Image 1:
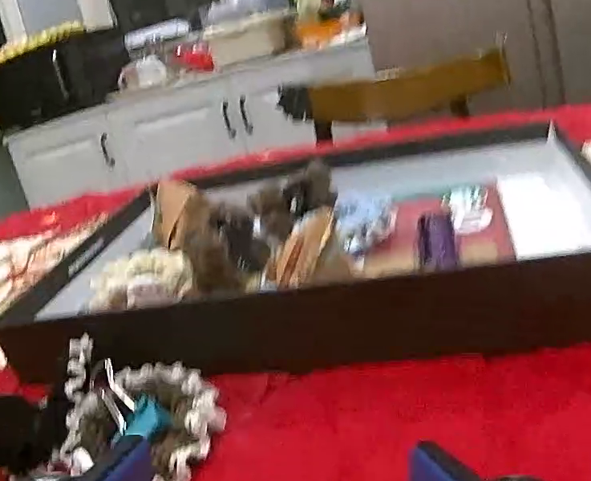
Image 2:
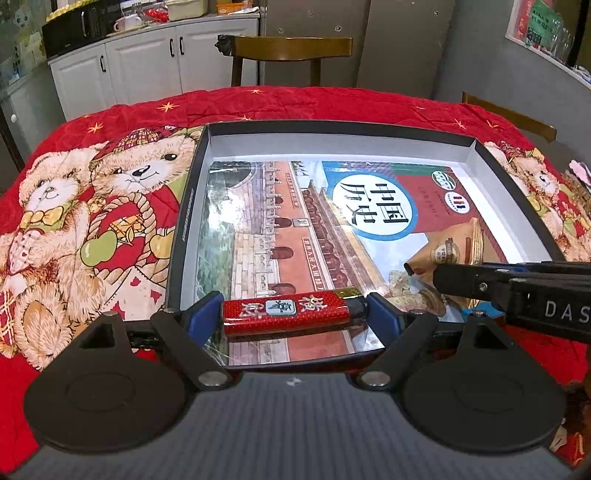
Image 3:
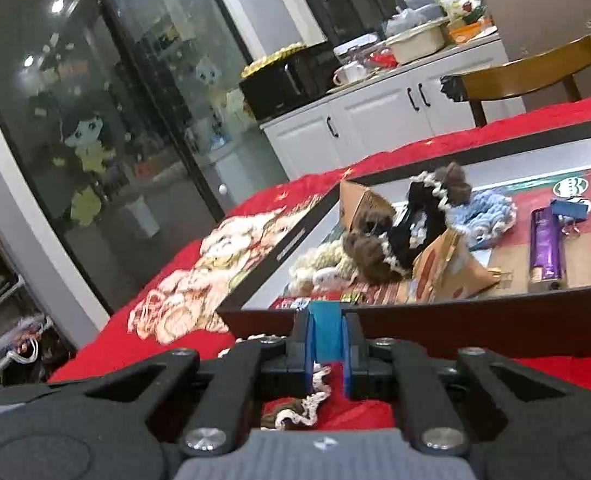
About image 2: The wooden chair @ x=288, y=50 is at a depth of 788 mm.
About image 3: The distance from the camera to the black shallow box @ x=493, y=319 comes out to 173 mm.
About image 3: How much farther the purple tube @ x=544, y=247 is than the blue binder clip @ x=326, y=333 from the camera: 91 mm.
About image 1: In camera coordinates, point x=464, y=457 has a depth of 188 mm.
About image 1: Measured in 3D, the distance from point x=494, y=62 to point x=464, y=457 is 1006 mm.
